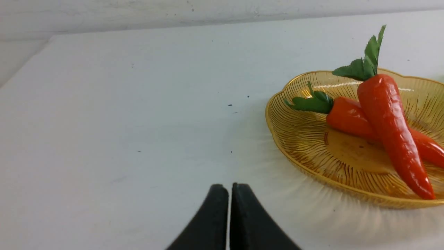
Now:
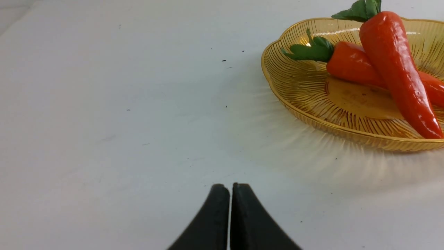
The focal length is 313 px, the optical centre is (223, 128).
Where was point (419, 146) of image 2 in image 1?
[412, 205]
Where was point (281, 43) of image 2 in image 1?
[284, 94]
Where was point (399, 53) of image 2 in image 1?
[393, 114]
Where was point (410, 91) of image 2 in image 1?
[403, 150]
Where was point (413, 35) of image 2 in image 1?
[408, 92]
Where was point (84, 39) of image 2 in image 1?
[98, 77]
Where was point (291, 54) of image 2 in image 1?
[293, 105]
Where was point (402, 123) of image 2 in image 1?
[396, 178]
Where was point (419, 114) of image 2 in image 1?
[412, 172]
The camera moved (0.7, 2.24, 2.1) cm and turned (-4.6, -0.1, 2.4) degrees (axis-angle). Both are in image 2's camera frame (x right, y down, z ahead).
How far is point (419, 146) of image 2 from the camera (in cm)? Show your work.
Match in image 1: (412, 205)
Lens distortion: small
With the camera's turn undone = (412, 205) rotated by (4.6, 0.1, -2.4) degrees = (412, 171)
Parallax in y = 171 - 146 = 25 px
Pixels from centre = 171 - 128 = 43 px
Depth = (focal length * move down - pixels from centre * move ahead) / parallax = (313 * 2.24 - 43 * 2.1) / 25 = (701.12 - 90.3) / 25 = 610.82 / 25 = 24.4 cm
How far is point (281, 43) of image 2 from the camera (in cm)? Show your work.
Match in image 1: (284, 94)
Lens distortion: small
With the camera's turn undone = (284, 94) rotated by (4.6, 0.1, -2.4) degrees = (283, 66)
Parallax in y = 66 - 43 = 23 px
Pixels from centre = 66 - 128 = -62 px
Depth = (focal length * move down - pixels from centre * move ahead) / parallax = (313 * 2.24 - (-62) * 2.1) / 23 = (701.12 - (-130.2)) / 23 = 831.32 / 23 = 36.1 cm
